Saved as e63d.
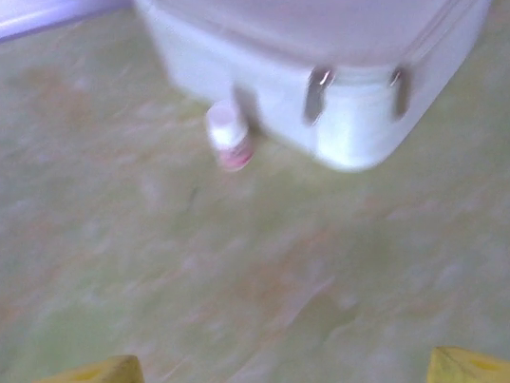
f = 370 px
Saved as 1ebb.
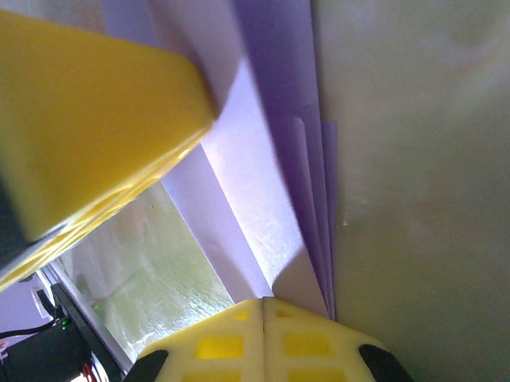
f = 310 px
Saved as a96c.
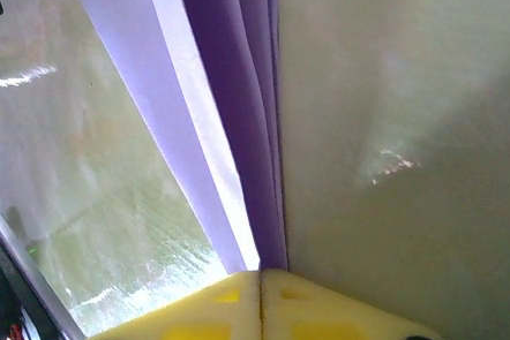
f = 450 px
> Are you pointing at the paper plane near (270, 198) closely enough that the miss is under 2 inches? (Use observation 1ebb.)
yes
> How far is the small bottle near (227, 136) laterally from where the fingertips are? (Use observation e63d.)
Roughly 1.6 inches left.
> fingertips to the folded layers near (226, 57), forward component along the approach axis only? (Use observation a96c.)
0.6 inches forward.
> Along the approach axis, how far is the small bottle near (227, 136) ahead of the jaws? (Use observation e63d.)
The small bottle near (227, 136) is 8.5 inches ahead.
